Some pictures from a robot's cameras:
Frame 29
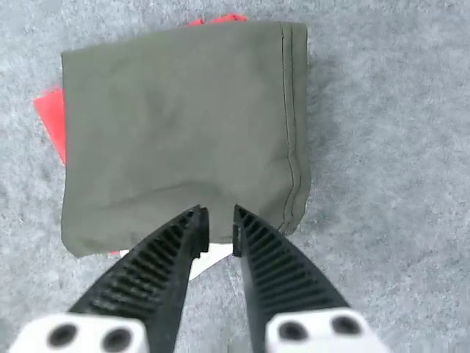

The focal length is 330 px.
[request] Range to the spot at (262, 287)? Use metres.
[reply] 0.095
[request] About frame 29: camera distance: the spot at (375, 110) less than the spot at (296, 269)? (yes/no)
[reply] No.
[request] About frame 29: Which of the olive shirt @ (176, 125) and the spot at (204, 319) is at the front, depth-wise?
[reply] olive shirt @ (176, 125)
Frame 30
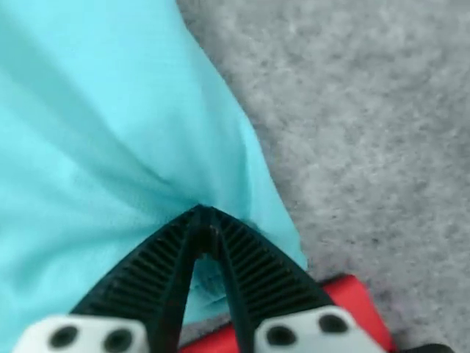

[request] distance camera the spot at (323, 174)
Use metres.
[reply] 0.129
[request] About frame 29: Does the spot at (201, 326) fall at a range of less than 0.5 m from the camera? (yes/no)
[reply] Yes.
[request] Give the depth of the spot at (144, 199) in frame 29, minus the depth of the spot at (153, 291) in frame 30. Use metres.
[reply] 0.160
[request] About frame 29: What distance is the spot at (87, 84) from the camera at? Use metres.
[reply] 0.250
